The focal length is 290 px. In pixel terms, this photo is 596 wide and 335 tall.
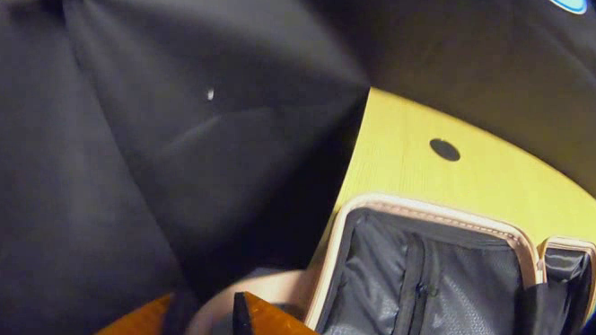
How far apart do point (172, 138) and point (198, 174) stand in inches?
3.53

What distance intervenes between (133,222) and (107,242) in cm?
5.0

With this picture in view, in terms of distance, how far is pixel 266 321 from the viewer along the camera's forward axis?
0.11m

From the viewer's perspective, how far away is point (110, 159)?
0.30 m

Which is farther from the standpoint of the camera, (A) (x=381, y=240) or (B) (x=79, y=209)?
(B) (x=79, y=209)

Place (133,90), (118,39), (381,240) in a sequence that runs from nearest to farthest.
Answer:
(381,240)
(118,39)
(133,90)

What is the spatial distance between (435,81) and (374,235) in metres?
0.37

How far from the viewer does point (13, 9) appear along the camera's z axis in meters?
0.13

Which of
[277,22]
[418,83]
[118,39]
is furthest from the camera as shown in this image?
[418,83]

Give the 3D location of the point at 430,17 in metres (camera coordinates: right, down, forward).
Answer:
(0.208, -0.232, 0.328)

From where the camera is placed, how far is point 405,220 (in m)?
0.22

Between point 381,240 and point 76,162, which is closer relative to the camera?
point 381,240

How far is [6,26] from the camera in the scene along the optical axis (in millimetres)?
136

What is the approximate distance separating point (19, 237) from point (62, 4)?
0.32 metres

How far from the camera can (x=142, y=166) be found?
352 millimetres

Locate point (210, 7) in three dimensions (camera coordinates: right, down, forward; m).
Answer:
(-0.098, -0.238, 0.313)

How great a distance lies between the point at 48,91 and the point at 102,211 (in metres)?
0.19

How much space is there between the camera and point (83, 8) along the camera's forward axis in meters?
0.20

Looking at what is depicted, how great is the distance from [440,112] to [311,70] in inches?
10.45

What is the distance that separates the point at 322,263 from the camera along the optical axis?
176 millimetres

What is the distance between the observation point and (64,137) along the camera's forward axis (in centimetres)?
24.6

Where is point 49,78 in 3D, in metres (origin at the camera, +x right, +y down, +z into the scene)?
(-0.255, -0.113, 0.212)

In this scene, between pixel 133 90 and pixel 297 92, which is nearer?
pixel 133 90
